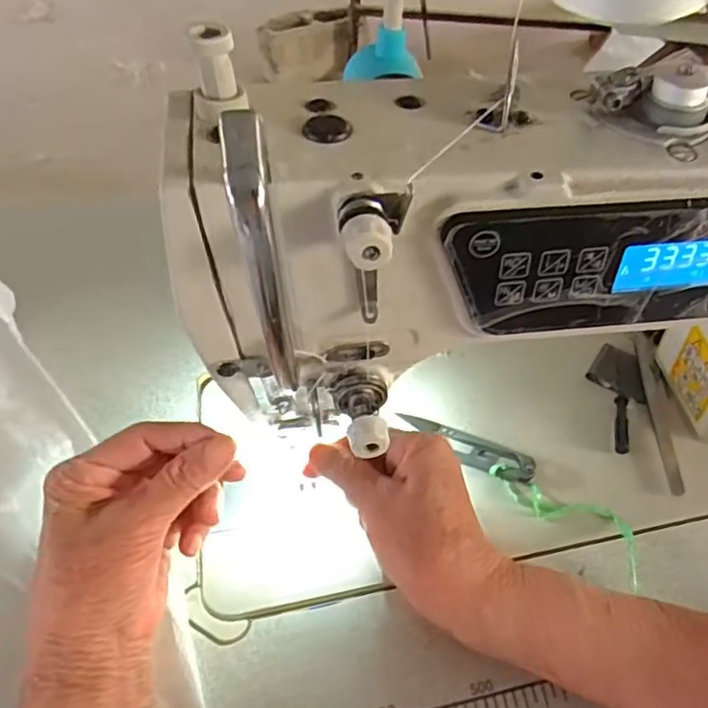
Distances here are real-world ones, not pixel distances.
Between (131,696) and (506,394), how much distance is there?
0.28 meters

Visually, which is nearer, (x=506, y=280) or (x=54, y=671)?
(x=506, y=280)

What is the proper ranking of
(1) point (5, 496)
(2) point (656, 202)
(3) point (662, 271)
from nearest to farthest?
(2) point (656, 202) < (3) point (662, 271) < (1) point (5, 496)

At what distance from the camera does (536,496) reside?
1.194ft

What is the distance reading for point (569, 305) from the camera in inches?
10.12

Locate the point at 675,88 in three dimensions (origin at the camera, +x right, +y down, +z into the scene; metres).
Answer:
(0.127, -0.103, 0.234)

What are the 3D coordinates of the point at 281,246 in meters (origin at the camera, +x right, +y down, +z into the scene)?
(-0.023, -0.037, 0.235)

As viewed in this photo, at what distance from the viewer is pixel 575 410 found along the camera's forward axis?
412mm

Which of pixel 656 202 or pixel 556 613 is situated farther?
pixel 556 613

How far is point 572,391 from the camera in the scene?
422 millimetres

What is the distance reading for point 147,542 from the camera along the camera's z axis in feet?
0.97

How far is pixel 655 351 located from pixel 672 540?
14.6 cm

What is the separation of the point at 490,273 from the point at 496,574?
0.14 metres

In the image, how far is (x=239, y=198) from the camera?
0.19 m

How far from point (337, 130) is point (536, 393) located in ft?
0.84

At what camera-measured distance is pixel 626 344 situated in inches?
17.10

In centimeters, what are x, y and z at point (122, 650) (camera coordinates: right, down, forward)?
(-9.7, 13.0, 28.8)

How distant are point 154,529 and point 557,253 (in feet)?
0.70

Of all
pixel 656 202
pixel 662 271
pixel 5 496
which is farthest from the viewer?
pixel 5 496

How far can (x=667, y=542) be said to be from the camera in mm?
343

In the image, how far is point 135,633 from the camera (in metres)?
0.30

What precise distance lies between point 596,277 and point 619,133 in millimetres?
56

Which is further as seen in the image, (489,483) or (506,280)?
(489,483)
